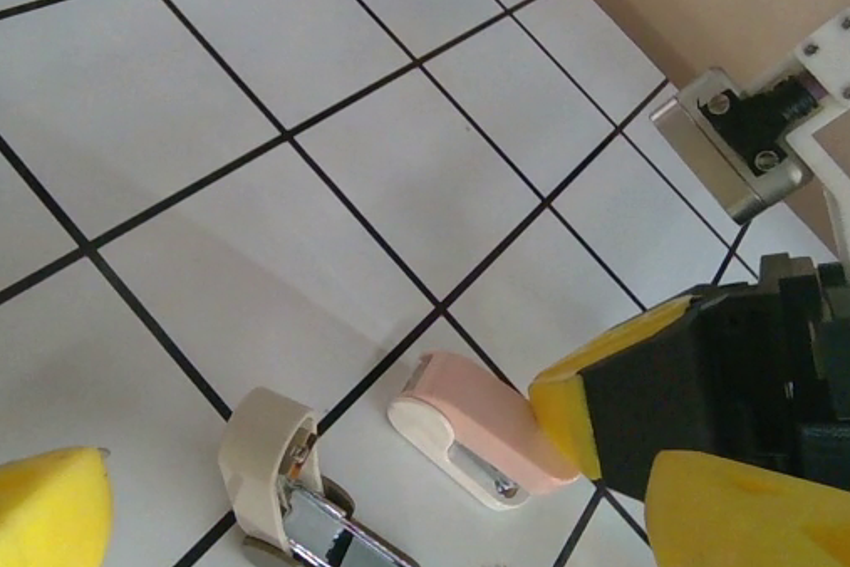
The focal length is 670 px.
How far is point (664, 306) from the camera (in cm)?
22.4
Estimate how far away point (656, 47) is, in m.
0.517
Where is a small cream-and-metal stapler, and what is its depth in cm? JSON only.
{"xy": [307, 539], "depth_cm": 19.3}
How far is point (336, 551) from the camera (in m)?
0.198
